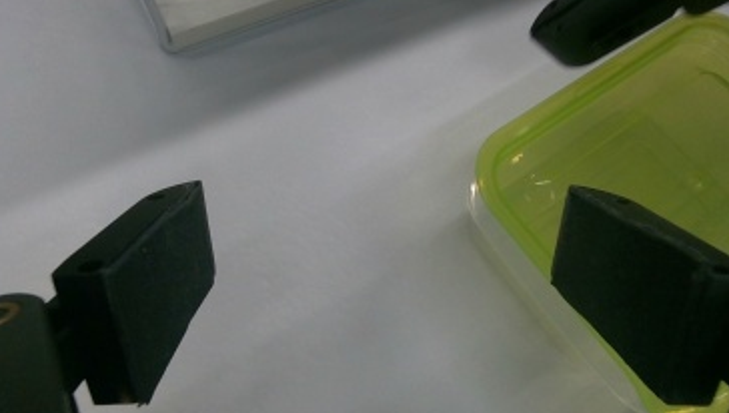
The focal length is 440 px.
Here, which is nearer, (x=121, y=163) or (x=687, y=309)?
(x=687, y=309)

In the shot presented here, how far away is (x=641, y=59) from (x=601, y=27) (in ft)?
0.128

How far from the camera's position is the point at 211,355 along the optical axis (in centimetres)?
16.1

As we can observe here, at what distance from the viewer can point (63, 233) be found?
0.565ft

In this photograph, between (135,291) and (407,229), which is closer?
(135,291)

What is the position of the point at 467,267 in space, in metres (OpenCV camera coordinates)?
(0.044, 0.026, 0.187)

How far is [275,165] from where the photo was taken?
0.643ft

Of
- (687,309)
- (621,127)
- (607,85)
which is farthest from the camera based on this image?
(621,127)

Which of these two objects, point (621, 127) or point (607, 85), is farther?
point (621, 127)

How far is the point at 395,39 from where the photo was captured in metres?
0.233

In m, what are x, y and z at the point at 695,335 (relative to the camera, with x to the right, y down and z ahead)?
(0.054, 0.021, 0.072)

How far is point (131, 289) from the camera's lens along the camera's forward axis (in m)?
0.071

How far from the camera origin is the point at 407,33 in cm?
23.6

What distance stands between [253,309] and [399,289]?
0.060 meters

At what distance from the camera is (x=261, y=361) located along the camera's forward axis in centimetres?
16.2

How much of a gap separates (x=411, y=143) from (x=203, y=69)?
0.108 meters

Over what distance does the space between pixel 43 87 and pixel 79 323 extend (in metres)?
0.182

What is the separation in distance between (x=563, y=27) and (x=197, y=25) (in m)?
0.160

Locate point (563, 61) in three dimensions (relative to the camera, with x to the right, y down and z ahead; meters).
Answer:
(0.077, -0.056, 0.172)

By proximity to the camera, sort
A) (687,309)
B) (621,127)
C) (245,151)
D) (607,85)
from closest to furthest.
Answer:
(687,309) < (607,85) < (245,151) < (621,127)

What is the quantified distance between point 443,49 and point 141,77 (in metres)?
0.153

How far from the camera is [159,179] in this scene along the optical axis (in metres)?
0.186

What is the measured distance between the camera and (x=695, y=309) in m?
0.071
